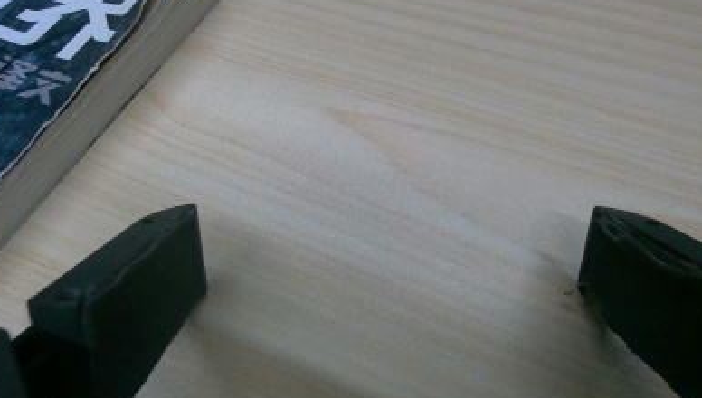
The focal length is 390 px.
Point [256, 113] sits 13.0 cm from the camera.
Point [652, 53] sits 13.8 cm from the camera.
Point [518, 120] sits 12.6 cm from the camera.
